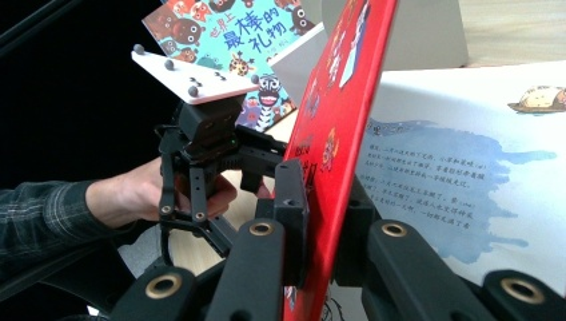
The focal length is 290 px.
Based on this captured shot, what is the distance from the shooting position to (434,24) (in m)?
0.30

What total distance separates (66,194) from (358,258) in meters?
0.32

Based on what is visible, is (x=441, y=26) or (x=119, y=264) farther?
(x=119, y=264)

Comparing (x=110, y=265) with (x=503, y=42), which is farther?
(x=110, y=265)

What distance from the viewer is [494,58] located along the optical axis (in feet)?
1.05

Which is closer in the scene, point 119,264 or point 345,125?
point 345,125

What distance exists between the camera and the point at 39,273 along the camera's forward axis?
0.33 meters

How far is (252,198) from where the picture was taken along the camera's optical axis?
36.7cm

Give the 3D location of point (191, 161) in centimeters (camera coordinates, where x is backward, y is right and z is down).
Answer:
(-22.9, -7.2, 0.1)

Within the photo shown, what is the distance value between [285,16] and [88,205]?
1.244 feet

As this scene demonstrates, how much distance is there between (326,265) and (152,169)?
0.785ft

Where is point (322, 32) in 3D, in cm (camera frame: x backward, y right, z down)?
(-27.5, 3.8, -12.1)

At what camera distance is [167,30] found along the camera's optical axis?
1.452 ft

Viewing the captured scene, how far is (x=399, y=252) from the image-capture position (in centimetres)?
6.4

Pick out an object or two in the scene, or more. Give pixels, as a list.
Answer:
- red cover (337,121)
- blue-and-white page (459,181)

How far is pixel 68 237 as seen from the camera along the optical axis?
0.989 ft

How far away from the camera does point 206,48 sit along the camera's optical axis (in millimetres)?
455

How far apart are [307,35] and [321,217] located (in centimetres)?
23.9
